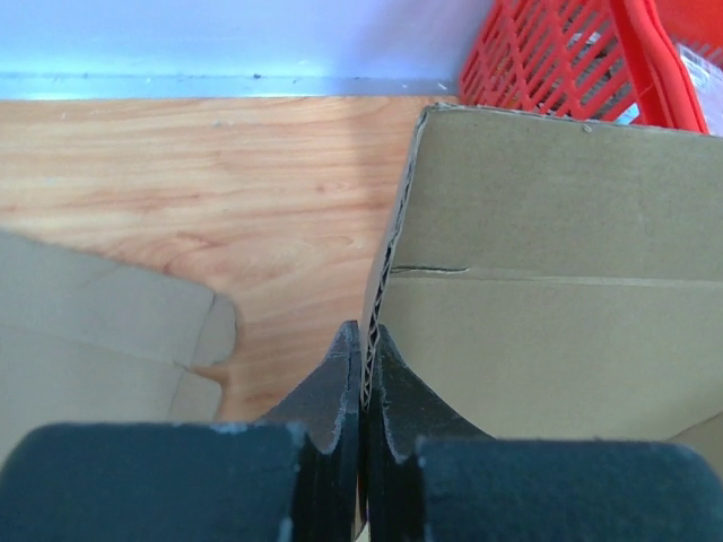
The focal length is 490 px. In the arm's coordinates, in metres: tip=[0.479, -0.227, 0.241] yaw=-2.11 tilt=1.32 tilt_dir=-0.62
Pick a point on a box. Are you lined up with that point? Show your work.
Box: at (604, 287)
Going straight down, the gripper lands at: (270, 421)
Gap right in the picture ≈ 0.078 m
Gap up in the picture ≈ 0.018 m
Picture right, in the arm's axes = (cos(yaw), sin(yaw)) = (cos(-2.11), sin(-2.11)) = (-0.513, -0.858)
Picture up, in the arm's axes = (-sin(yaw), cos(yaw)) = (0.858, -0.513)
Move = gap right × picture right + gap up × picture up = 0.078 × (-0.513, -0.858) + 0.018 × (0.858, -0.513) = (-0.025, -0.076) m
New position = tip + move = (0.479, -0.227) + (-0.025, -0.076) = (0.454, -0.303) m
Length of the move = √((-0.025)² + (-0.076)²) = 0.080 m
Lined up (within 0.02 m)? 0.080 ≥ 0.02, so no
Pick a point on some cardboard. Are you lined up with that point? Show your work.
Cardboard: at (38, 333)
Going straight down, the gripper lands at: (270, 421)
Gap right in the picture ≈ -0.158 m
Gap up in the picture ≈ 0.049 m
Picture right, in the arm's axes = (cos(yaw), sin(yaw)) = (cos(-2.11), sin(-2.11)) = (-0.513, -0.858)
Picture up, in the arm's axes = (-sin(yaw), cos(yaw)) = (0.858, -0.513)
Move = gap right × picture right + gap up × picture up = -0.158 × (-0.513, -0.858) + 0.049 × (0.858, -0.513) = (0.123, 0.110) m
New position = tip + move = (0.479, -0.227) + (0.123, 0.110) = (0.602, -0.117) m
Length of the move = √(0.123² + 0.110²) = 0.165 m
Lined up (within 0.02 m)? 0.165 ≥ 0.02, so no
